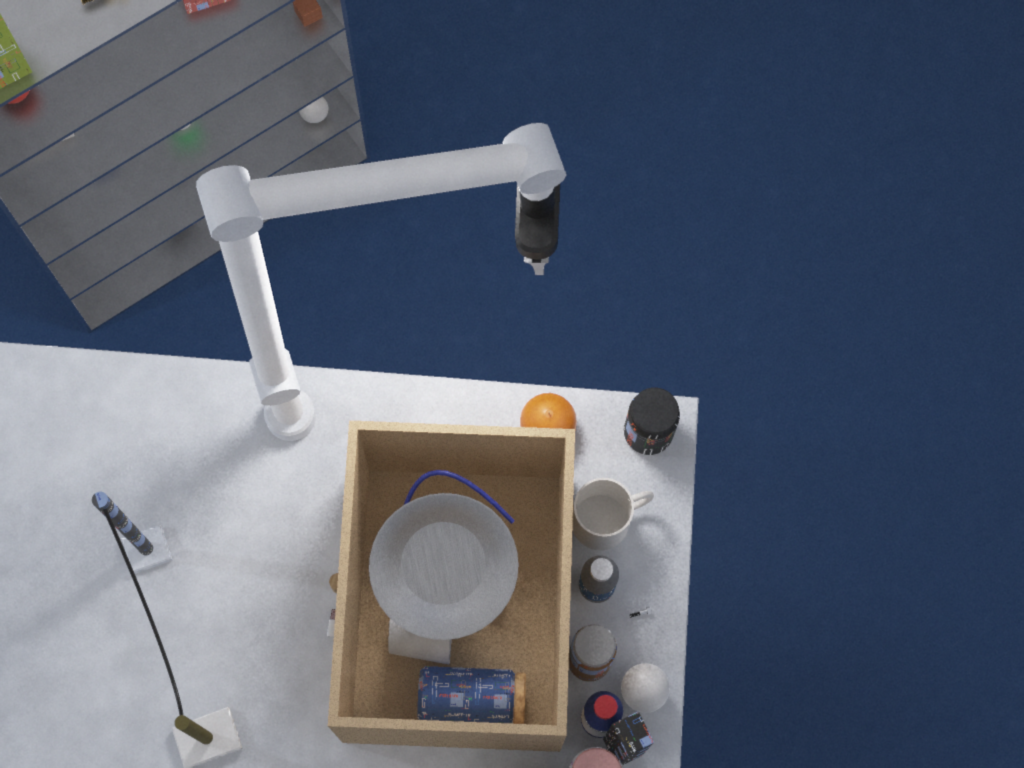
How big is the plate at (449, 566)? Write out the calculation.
Real size ≈ 19.6 cm
Opposite edges: (369, 566), (517, 566)
Size in pixels = 517 − 369 = 148 px
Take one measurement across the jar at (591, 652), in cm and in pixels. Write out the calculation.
Real size ≈ 5.9 cm
Opposite edges: (570, 646), (613, 659)
Size in pixels = √((613 − 570)² + (659 − 646)²) = 45 px
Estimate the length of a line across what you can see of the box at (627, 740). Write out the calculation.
Real size ≈ 5.0 cm
Opposite edges: (618, 721), (636, 757)
Size in pixels = √((636 − 618)² + (757 − 721)²) = 40 px
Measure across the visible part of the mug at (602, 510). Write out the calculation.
Real size ≈ 10.0 cm
Opposite edges: (580, 542), (622, 485)
Size in pixels = √((622 − 580)² + (542 − 485)²) = 71 px
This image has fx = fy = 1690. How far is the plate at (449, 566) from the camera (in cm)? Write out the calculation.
Depth = focal length × real size ÷ size in pixels = 1690 × 19.6 ÷ 148 = 223.8 cm
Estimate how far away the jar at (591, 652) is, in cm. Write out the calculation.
Depth = focal length × real size ÷ size in pixels = 1690 × 5.9 ÷ 45 = 221.6 cm
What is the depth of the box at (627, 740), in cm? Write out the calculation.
Depth = focal length × real size ÷ size in pixels = 1690 × 5.0 ÷ 40 = 211.2 cm
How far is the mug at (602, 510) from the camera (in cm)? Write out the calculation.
Depth = focal length × real size ÷ size in pixels = 1690 × 10.0 ÷ 71 = 238.0 cm
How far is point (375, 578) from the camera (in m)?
2.236
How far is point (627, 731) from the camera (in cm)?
215.2
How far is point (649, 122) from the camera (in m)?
3.493
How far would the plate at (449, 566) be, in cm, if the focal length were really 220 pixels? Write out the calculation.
Depth = focal length × real size ÷ size in pixels = 220 × 19.6 ÷ 148 = 29.1 cm
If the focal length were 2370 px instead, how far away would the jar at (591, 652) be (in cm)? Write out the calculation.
Depth = focal length × real size ÷ size in pixels = 2370 × 5.9 ÷ 45 = 310.7 cm
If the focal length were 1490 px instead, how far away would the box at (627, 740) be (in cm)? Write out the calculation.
Depth = focal length × real size ÷ size in pixels = 1490 × 5.0 ÷ 40 = 186.2 cm
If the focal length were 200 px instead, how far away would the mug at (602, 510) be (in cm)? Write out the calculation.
Depth = focal length × real size ÷ size in pixels = 200 × 10.0 ÷ 71 = 28.2 cm
